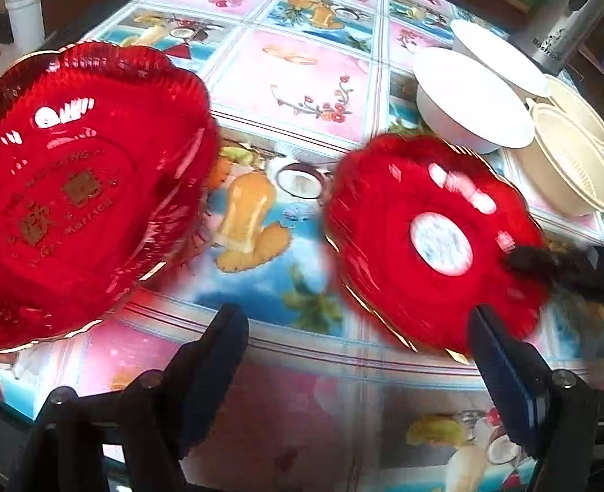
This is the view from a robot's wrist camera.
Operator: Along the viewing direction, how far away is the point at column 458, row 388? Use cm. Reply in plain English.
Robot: From the lens, the point at column 458, row 388 is about 17.1 cm away.
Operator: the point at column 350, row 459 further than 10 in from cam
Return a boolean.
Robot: false
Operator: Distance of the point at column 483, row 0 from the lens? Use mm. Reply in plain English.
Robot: The point at column 483, row 0 sits 979 mm from the camera.
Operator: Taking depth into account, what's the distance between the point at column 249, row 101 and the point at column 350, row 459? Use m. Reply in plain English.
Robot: Going straight from the point at column 249, row 101 to the point at column 350, row 459 covers 0.245 m.
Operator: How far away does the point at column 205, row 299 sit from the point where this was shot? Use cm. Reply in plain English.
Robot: The point at column 205, row 299 has a depth from the camera of 17.2 cm.
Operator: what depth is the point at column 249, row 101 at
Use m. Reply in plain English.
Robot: The z-distance from the camera to the point at column 249, row 101 is 0.252 m.
